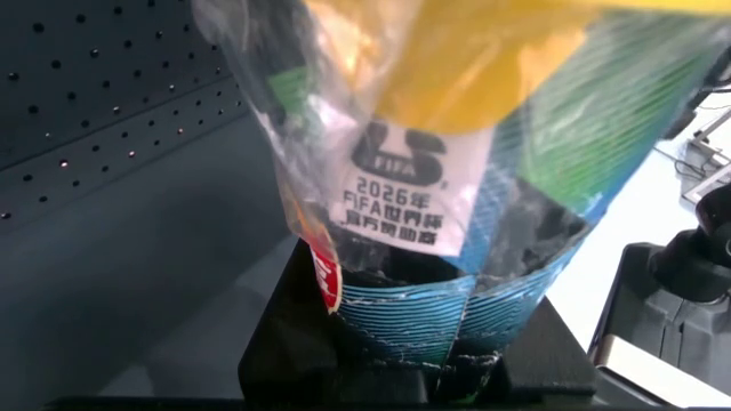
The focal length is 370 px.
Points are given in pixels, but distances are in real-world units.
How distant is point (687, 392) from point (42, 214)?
2.166ft

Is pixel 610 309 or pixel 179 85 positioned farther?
pixel 610 309

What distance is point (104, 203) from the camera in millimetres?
319

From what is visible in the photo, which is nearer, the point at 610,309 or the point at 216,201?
the point at 216,201

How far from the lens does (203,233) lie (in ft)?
1.067

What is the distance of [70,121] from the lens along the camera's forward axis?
27.7 cm

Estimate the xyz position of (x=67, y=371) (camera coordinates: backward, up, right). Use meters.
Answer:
(-0.239, -0.105, -0.193)

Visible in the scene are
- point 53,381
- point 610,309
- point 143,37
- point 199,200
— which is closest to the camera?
point 53,381

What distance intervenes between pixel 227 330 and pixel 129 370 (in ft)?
0.215

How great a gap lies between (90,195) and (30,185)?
0.045 m

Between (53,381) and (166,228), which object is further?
(166,228)

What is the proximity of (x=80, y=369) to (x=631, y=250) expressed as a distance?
679 millimetres

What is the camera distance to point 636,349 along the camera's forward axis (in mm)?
447

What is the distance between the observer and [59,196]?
302 millimetres

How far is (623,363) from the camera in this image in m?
0.433

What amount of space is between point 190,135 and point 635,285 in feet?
1.969

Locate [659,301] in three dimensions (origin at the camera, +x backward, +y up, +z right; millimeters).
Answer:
(-496, -123, 393)

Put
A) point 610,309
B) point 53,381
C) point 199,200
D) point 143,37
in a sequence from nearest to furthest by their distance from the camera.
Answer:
point 53,381
point 143,37
point 199,200
point 610,309

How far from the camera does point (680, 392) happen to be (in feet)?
1.360

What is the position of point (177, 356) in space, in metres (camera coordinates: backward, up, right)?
(-0.260, -0.103, -0.132)

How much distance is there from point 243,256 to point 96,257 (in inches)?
4.34

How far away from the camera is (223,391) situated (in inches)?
9.98

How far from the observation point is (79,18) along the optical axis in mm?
245
